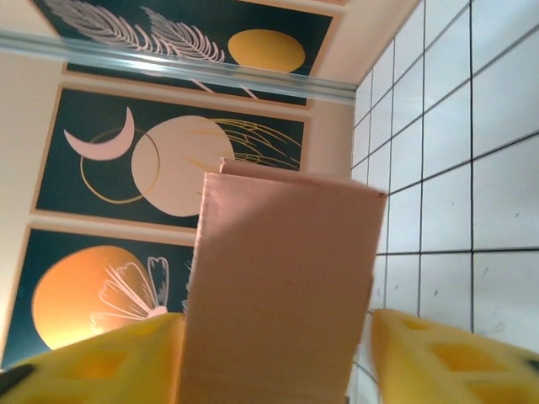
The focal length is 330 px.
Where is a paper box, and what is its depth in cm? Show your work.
Location: (287, 239)
Edge pixels: (191, 279), (367, 305)
Apparent size = sqrt((367 - 191)^2 + (305 - 279)^2) = 178 px
True size ≈ 4.5 cm
Distance from the camera = focal length * true size / apparent size = 330 * 4.5 / 178 = 8.3 cm
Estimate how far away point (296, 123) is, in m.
0.865
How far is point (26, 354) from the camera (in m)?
0.724
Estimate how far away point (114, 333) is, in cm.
7.7
